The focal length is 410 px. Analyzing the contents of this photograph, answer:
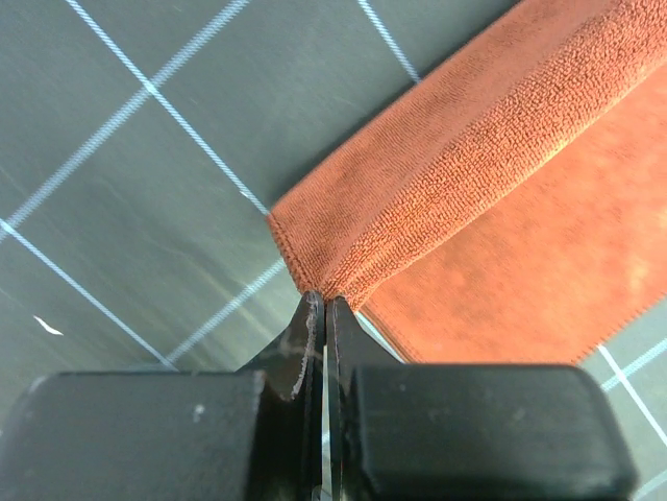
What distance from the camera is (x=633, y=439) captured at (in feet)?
0.978

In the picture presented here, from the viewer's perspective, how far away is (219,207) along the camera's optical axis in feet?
0.710

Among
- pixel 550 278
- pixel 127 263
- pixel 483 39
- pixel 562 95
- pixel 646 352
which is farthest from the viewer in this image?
pixel 646 352

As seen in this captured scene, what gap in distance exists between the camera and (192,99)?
0.200 m

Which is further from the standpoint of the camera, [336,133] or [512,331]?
[512,331]

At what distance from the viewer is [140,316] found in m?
0.230

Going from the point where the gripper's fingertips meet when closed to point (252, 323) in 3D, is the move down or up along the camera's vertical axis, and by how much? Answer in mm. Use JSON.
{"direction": "down", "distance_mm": 23}

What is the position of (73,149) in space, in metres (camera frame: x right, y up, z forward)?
(-0.129, 0.051, 0.201)

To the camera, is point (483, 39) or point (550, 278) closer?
point (483, 39)

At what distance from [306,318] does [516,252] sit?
165mm

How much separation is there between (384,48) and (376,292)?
0.127 meters

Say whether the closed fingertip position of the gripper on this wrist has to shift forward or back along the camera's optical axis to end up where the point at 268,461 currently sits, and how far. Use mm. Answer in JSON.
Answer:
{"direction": "back", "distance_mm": 108}

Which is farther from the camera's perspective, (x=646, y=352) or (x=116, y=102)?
(x=646, y=352)

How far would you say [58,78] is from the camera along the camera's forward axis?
0.626ft

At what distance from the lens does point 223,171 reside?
0.211 metres

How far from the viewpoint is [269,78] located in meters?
0.201

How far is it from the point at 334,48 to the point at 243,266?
122mm

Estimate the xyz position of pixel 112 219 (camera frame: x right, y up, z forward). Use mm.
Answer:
(-116, 17, 212)

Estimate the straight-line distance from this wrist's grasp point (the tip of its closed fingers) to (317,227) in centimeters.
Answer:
3.3

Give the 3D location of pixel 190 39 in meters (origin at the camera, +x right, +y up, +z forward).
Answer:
(-0.068, 0.101, 0.192)

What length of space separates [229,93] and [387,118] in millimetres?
78

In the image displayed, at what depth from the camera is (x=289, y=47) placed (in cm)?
19.7

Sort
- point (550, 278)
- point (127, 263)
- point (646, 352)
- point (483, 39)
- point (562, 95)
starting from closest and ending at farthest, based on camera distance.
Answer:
1. point (562, 95)
2. point (483, 39)
3. point (127, 263)
4. point (550, 278)
5. point (646, 352)

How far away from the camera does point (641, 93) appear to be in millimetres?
217

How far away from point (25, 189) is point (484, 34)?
0.238 meters

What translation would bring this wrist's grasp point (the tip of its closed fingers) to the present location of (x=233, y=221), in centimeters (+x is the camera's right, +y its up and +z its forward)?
(-5.1, 3.5, 7.0)

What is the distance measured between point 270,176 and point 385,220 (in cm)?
9.7
